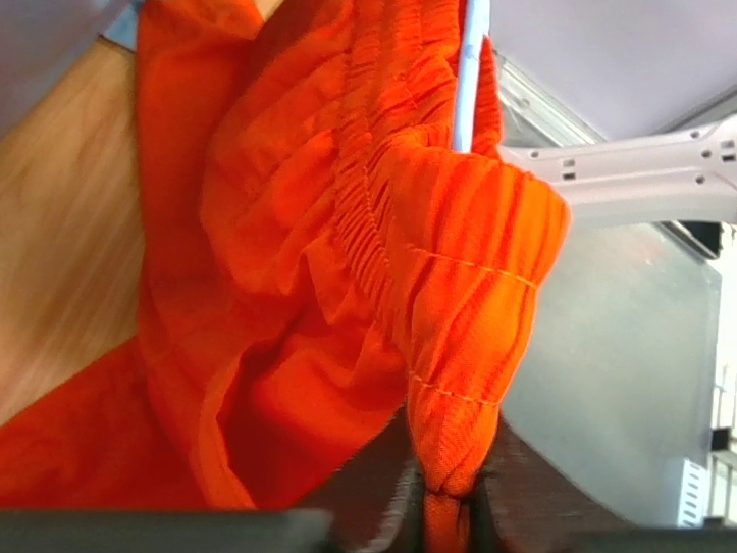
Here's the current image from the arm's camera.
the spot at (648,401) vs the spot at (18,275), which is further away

The spot at (648,401).

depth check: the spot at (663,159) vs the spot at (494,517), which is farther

The spot at (663,159).

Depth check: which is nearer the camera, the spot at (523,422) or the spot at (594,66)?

The spot at (523,422).

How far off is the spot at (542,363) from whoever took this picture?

657 mm.

